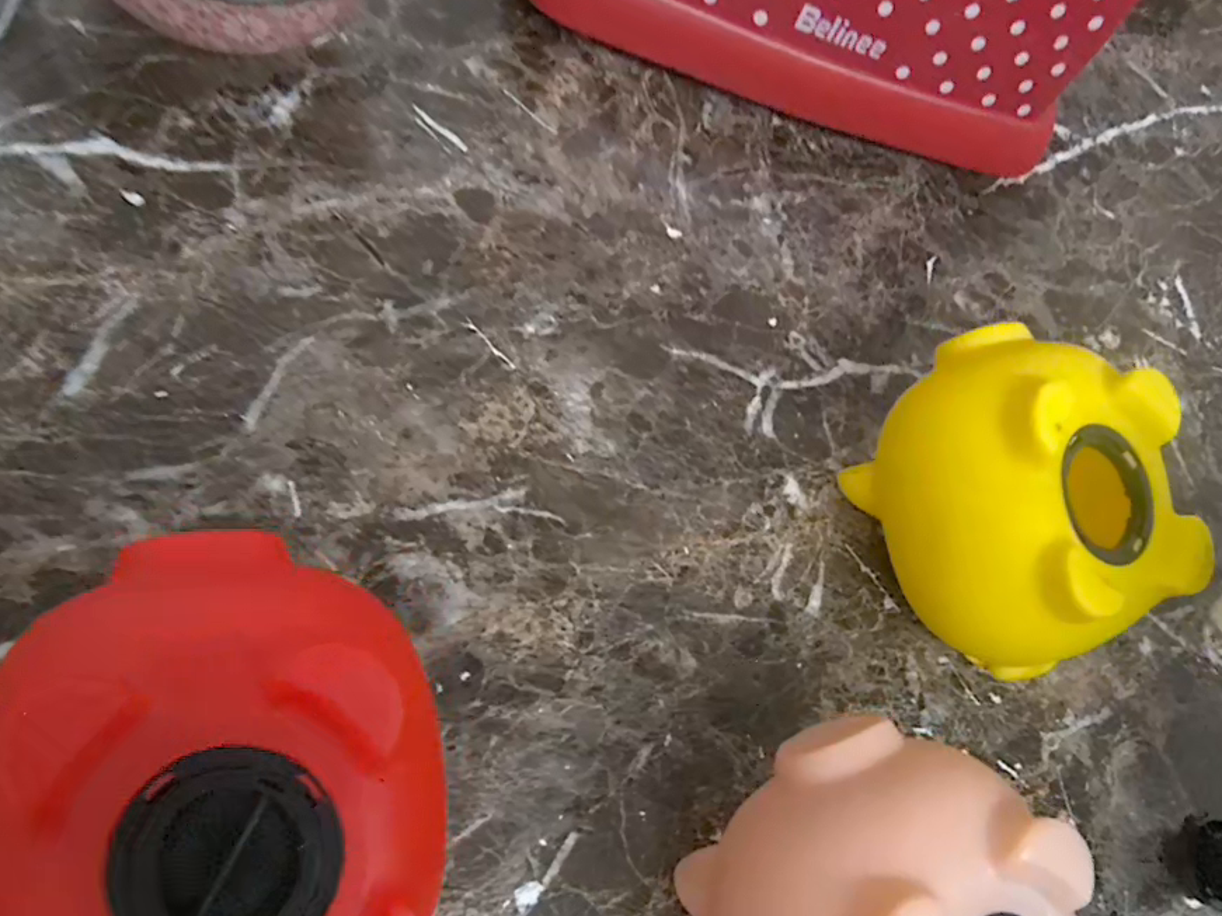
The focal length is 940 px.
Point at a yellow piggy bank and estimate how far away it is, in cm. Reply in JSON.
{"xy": [1015, 486], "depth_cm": 31.1}
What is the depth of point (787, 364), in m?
0.415
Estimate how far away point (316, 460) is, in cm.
32.5
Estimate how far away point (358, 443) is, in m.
0.332
